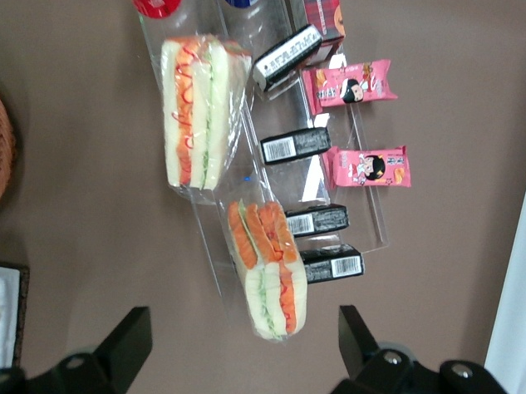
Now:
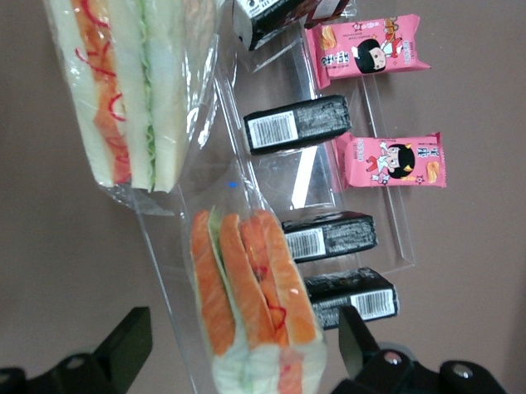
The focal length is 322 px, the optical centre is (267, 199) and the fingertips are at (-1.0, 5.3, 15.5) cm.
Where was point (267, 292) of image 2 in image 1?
[274, 244]
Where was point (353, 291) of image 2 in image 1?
[333, 257]
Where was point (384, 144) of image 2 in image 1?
[362, 155]
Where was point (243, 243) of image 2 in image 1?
[260, 220]
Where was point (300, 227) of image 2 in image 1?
[297, 213]
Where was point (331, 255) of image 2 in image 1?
[318, 232]
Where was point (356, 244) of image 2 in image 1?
[334, 225]
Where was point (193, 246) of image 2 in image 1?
[230, 222]
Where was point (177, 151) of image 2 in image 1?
[220, 166]
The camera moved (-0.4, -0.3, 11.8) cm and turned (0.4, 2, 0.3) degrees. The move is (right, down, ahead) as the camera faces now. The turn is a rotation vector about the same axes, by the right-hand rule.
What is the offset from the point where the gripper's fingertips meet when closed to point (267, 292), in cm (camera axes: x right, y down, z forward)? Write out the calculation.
Match in image 1: (274, 244)
Lens distortion: small
With the camera's turn undone = (274, 244) rotated by (-0.4, -2, -0.3) degrees = (263, 246)
Shift in y = 246 − 292 = -46 px
Pixels from centre = 246 − 199 = 47 px
Depth = (focal length × move down − pixels from centre × move ahead) ÷ shift = (322 × (-0.3) − 47 × 11.8) ÷ (-46) = (-96.6 − 554.6) ÷ (-46) = -651.2 ÷ (-46) = 14.2 cm
Right of the camera = (x − centre x) × depth ÷ focal length = (267 − 267) × 14.2 ÷ 322 = 0.0 cm
Down from the camera = (y − centre y) × depth ÷ focal length = (292 − 199) × 14.2 ÷ 322 = 4.1 cm
From the fingertips = (right, down, depth) − fingertips = (0.0, 4.1, 14.2) − (-1.0, 5.3, 15.5) = (1.0, -1.2, -1.3) cm
Would the fingertips close on that exact spot? maybe
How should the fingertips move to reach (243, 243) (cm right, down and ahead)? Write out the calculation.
Match in image 1: (260, 220)
Lens distortion: small
With the camera's turn undone = (260, 220) rotated by (-0.4, -2, -0.3) degrees = (249, 222)
Shift in y = 222 − 243 = -21 px
Pixels from centre = 222 − 199 = 23 px
Depth = (focal length × move down − pixels from centre × move ahead) ÷ shift = (322 × (-0.3) − 23 × 11.8) ÷ (-21) = (-96.6 − 271.4) ÷ (-21) = -368 ÷ (-21) = 17.5 cm
Right of the camera = (x − centre x) × depth ÷ focal length = (243 − 267) × 17.5 ÷ 322 = -1.3 cm
Down from the camera = (y − centre y) × depth ÷ focal length = (243 − 199) × 17.5 ÷ 322 = 2.4 cm
From the fingertips = (right, down, depth) − fingertips = (-1.3, 2.4, 17.5) − (-1.0, 5.3, 15.5) = (-0.3, -2.9, 2.0) cm
Would the fingertips close on that exact spot? no
